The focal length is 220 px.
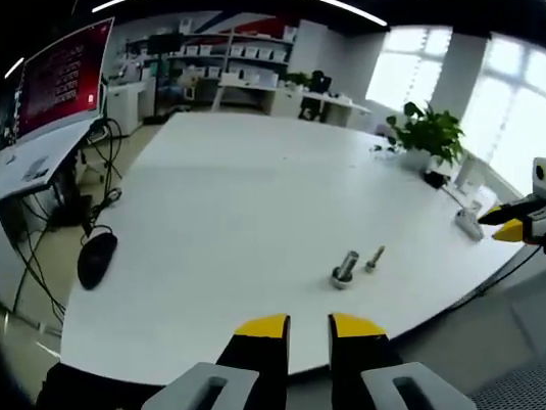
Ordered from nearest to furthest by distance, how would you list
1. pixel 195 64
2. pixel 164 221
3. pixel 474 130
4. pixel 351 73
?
pixel 164 221, pixel 474 130, pixel 195 64, pixel 351 73

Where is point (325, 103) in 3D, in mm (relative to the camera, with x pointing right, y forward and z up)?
(910, 3642, 1903)

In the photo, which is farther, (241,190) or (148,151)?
(148,151)

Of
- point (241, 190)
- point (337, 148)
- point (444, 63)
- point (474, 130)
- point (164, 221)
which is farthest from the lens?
point (444, 63)

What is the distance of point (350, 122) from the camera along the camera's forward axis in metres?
3.308

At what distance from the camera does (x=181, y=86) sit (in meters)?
3.351

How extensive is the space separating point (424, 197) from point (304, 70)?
15.243 ft

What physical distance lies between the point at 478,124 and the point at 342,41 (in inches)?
154.49

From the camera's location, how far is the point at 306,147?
0.854m

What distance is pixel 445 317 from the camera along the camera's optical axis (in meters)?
0.275

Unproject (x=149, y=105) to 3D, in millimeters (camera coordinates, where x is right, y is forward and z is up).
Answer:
(-2246, 3090, 1755)

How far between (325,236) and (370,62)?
506.5 centimetres

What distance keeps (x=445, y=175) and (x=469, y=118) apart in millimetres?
2138

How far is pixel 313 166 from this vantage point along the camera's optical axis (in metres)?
0.708

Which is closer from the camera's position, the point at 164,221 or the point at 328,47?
the point at 164,221

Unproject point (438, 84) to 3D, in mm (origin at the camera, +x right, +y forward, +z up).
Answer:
(2469, 2244, 1984)

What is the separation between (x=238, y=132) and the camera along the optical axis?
34.57 inches

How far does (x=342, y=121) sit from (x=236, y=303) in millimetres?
3691

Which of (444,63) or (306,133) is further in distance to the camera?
(444,63)

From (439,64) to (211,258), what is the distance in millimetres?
4109

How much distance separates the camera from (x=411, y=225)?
1.689ft

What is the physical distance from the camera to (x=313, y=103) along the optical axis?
143.54 inches

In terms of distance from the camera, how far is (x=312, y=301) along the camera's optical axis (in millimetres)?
300
